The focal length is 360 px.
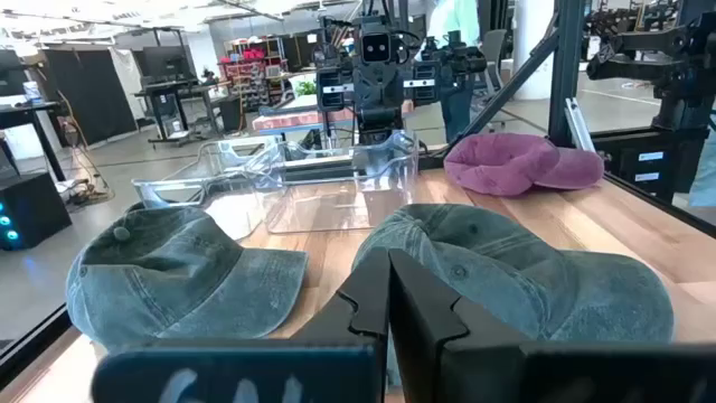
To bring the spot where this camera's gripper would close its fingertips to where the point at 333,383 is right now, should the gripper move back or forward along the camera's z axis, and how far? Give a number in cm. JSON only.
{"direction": "back", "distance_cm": 7.4}

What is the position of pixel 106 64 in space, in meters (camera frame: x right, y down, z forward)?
(-2.921, -1.611, 4.118)

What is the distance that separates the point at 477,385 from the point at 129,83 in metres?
5.294

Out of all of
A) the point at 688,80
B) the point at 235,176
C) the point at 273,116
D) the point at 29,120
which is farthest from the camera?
the point at 29,120

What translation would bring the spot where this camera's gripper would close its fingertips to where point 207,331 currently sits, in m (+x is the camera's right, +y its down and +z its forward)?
(-0.159, 0.104, 0.240)

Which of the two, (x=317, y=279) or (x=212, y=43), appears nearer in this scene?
(x=317, y=279)

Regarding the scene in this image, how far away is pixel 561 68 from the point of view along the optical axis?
700mm

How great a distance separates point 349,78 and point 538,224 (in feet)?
1.122

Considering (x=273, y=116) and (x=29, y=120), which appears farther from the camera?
(x=29, y=120)

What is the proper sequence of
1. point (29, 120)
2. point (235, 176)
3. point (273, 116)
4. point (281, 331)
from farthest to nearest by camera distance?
point (29, 120)
point (273, 116)
point (235, 176)
point (281, 331)

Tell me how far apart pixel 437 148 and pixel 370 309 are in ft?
2.618

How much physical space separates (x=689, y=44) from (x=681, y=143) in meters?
0.203

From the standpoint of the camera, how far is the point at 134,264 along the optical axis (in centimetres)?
35.7

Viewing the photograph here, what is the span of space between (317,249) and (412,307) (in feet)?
1.374

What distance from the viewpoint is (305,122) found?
64.06 inches

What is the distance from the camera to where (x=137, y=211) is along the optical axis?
415mm

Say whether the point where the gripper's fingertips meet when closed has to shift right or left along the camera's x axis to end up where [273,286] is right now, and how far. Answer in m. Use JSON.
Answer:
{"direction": "left", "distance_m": 0.101}

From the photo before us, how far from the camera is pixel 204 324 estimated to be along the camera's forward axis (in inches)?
13.85

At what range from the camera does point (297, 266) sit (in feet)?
1.299

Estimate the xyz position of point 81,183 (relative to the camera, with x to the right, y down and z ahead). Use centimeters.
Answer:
(-260.6, -20.0, 333.8)

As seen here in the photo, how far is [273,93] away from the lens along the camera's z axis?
461.1 cm

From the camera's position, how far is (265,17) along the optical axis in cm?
443.2

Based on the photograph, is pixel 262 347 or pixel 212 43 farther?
pixel 212 43

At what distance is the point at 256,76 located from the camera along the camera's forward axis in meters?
4.538

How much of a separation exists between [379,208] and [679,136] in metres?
0.697

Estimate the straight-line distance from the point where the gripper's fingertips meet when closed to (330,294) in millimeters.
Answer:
299

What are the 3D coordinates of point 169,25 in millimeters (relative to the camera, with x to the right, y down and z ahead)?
(-2289, -2144, 4289)
